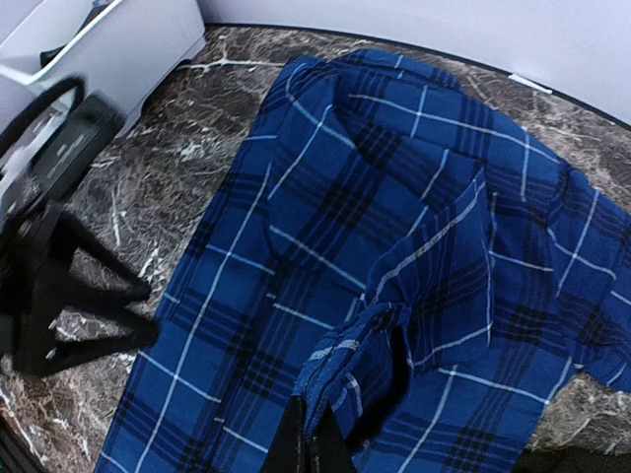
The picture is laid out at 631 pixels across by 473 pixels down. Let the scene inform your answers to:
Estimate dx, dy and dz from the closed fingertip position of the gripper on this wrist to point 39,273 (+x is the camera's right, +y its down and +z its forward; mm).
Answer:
(-121, -35, 26)

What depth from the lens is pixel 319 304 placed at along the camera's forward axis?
291mm

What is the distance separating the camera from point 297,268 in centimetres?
29.9

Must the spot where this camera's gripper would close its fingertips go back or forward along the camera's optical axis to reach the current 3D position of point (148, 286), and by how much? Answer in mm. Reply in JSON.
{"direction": "forward", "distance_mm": 116}

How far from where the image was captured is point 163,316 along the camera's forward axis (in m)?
0.301

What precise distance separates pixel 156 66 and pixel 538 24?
509 millimetres

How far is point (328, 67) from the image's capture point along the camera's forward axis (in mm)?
340

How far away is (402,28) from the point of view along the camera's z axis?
40.0 centimetres

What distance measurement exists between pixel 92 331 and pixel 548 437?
1.600 feet

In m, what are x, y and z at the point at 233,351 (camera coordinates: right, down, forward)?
(-0.065, 0.101, 0.283)

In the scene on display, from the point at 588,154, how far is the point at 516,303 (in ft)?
0.743

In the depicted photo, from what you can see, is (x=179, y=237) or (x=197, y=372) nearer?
(x=197, y=372)

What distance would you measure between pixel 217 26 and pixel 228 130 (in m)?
0.257

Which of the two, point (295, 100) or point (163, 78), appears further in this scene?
point (163, 78)

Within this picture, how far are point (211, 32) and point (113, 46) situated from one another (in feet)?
0.682

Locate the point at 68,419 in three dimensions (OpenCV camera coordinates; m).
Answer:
(-0.282, 0.216, 0.290)

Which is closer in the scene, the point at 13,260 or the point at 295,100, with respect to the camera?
the point at 13,260

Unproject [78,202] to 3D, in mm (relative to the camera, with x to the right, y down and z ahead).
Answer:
(-317, -48, 394)

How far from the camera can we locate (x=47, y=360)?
13.2cm

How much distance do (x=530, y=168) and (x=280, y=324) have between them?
0.973ft

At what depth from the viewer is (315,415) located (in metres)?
0.079

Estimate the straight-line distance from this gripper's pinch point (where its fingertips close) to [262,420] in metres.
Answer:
0.203

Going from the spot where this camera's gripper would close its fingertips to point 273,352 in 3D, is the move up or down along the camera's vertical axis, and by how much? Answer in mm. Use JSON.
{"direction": "down", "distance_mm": 49}

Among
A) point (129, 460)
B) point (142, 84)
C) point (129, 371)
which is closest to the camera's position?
point (129, 460)

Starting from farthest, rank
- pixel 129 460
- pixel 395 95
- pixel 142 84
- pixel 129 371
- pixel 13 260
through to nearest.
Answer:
pixel 142 84
pixel 395 95
pixel 129 371
pixel 129 460
pixel 13 260

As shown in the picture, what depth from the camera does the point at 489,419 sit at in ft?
0.751

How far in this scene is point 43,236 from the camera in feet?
0.466
